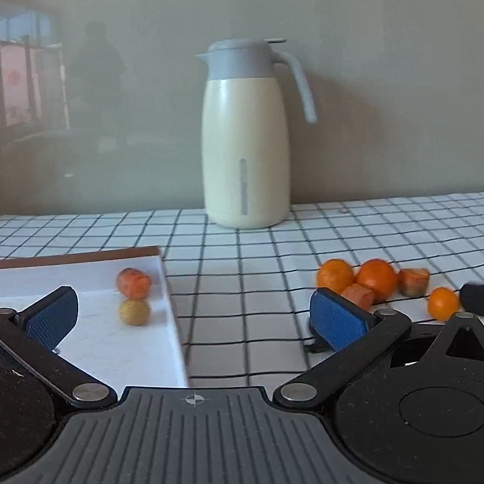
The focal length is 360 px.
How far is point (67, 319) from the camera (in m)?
0.122
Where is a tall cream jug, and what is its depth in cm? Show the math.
Position in the image: (243, 134)
Endpoints: (256, 40), (262, 227)
Apparent span = √((262 - 256)² + (227 - 40)²) = 187 px
Physical span ≈ 26.9 cm
Depth = focal length · physical span / apparent span = 360 · 26.9 / 187 = 51.8 cm
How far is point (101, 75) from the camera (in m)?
0.598
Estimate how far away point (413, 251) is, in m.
0.393
